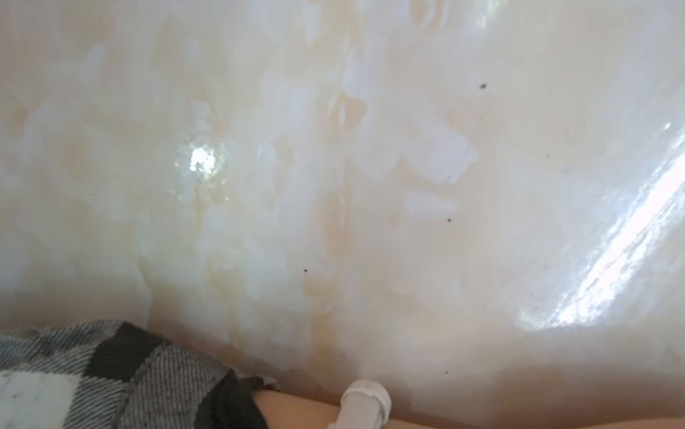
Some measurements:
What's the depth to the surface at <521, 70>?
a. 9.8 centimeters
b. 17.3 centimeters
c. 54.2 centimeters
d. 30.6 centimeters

a

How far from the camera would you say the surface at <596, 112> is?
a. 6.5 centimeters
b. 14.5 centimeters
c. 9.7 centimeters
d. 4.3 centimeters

c

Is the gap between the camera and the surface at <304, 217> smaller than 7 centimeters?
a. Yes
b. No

b

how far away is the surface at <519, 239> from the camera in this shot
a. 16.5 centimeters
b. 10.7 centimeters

b

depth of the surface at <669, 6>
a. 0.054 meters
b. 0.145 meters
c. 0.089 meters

c

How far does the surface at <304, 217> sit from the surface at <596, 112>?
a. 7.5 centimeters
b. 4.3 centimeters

a

